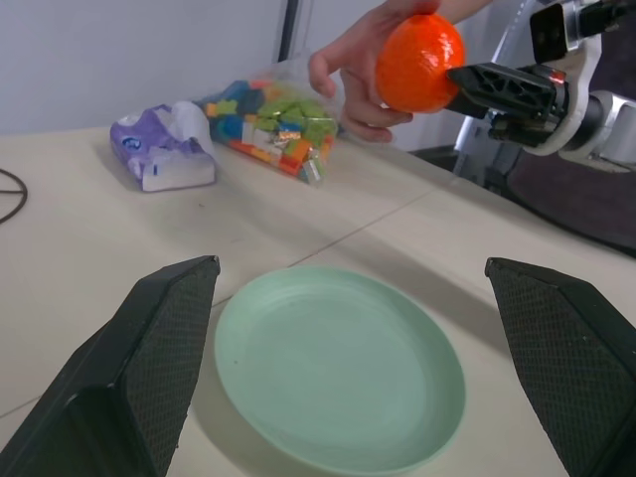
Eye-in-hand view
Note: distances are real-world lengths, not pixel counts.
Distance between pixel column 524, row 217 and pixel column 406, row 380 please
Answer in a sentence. Pixel column 524, row 217 and pixel column 406, row 380 are 49.5 centimeters apart.
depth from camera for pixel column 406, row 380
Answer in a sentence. The camera is separated from pixel column 406, row 380 by 30.8 centimeters.
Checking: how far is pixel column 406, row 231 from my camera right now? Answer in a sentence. Seen from the camera, pixel column 406, row 231 lies at a depth of 52.6 centimeters.
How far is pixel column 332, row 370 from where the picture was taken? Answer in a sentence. From where the picture was taken, pixel column 332, row 370 is about 30.1 centimeters away.
